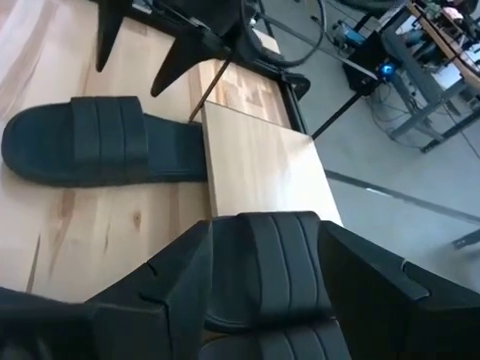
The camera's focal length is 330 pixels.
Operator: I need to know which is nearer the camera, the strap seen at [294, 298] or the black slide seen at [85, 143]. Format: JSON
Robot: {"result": "strap"}
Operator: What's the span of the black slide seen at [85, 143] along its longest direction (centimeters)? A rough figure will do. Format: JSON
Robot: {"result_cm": 21}
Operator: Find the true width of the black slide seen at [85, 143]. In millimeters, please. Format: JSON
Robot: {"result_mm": 90}
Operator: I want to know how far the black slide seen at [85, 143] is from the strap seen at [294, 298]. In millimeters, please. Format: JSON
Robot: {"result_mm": 229}
